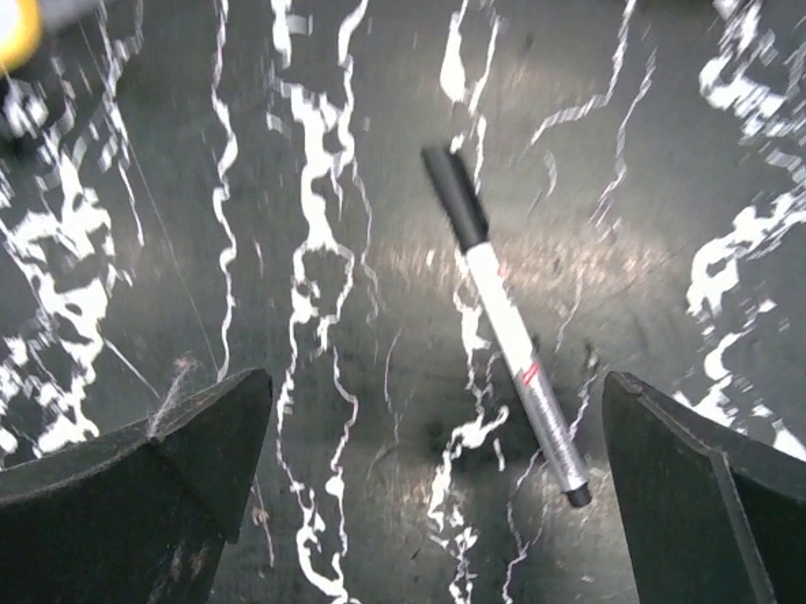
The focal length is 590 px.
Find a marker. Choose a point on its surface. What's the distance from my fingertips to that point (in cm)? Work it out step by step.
Where the fingertips would meet: pixel (432, 385), depth ≈ 14.9 cm
Marker: pixel (448, 172), depth ≈ 22.4 cm
Forward = object depth - fingertip depth = 22.4 - 14.9 = 7.5 cm
Right of the fingertips ≈ 0.2 cm
Down from the fingertips ≈ -7.2 cm
Straight-line distance = sqrt(forward^2 + right^2 + down^2) = sqrt(7.5^2 + 0.2^2 + (-7.2)^2) = 10.4 cm
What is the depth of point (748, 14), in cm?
21.9
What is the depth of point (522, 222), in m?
0.22
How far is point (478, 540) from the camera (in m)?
0.22
